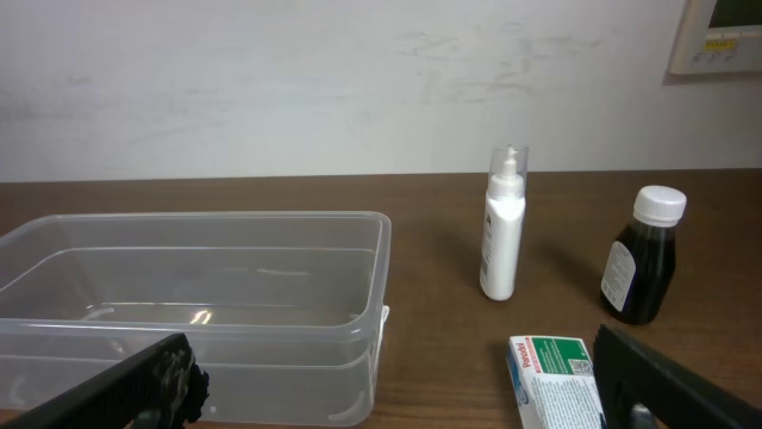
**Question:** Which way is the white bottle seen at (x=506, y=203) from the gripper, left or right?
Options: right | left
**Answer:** right

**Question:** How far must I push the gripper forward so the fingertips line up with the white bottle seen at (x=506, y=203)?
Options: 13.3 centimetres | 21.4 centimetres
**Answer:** 21.4 centimetres

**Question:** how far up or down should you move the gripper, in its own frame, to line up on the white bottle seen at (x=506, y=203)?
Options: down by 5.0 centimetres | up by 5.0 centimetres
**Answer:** down by 5.0 centimetres

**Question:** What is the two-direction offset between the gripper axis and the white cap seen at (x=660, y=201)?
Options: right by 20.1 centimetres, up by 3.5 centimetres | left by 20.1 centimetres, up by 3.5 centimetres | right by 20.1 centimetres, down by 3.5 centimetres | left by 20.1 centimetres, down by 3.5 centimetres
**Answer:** right by 20.1 centimetres, down by 3.5 centimetres

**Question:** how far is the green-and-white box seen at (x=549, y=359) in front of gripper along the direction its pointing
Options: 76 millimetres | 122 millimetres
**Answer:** 122 millimetres

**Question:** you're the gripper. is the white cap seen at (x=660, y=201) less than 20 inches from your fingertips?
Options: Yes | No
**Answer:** Yes

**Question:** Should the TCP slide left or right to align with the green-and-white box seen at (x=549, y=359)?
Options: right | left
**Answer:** right

